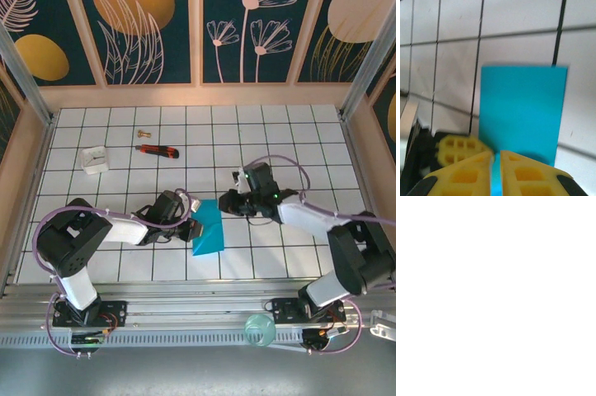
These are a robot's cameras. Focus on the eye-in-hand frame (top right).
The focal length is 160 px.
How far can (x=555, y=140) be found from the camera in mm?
147

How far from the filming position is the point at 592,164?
5.08 inches

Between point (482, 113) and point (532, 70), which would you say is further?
point (482, 113)

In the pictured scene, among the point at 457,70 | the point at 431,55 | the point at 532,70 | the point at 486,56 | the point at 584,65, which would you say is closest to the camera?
the point at 584,65

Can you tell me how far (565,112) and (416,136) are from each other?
6.12 inches

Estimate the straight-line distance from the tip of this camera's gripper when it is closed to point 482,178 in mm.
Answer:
31

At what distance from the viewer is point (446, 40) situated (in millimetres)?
249

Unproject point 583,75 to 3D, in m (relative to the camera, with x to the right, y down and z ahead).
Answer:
(0.069, -0.018, 0.132)

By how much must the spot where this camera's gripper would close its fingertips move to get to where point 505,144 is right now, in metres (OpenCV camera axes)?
(0.009, 0.017, 0.089)

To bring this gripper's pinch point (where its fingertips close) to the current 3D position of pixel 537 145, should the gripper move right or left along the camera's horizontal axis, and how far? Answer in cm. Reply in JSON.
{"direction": "right", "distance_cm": 4.0}

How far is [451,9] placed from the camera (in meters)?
0.24

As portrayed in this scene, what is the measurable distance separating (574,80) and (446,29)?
20.4cm

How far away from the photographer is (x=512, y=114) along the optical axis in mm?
175

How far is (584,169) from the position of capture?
0.13 metres

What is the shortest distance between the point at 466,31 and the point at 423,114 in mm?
177

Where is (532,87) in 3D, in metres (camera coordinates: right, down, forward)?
(0.034, -0.010, 0.160)

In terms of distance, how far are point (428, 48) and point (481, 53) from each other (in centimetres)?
13.6

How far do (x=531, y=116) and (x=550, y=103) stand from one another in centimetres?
2.3

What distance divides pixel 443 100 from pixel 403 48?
19.3 centimetres

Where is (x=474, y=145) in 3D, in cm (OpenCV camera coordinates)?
(-2.7, 5.5, 18.6)

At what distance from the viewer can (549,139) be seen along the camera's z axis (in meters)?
0.15

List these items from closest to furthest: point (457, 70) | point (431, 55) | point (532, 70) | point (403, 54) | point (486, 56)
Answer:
point (532, 70), point (486, 56), point (457, 70), point (431, 55), point (403, 54)

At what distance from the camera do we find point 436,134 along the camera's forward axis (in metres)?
0.18

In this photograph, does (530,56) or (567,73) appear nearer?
(567,73)

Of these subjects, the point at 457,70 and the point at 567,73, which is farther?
the point at 457,70

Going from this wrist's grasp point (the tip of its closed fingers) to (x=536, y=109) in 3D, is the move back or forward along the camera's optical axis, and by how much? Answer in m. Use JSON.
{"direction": "forward", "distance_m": 0.065}

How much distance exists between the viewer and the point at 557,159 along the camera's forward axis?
0.15 meters
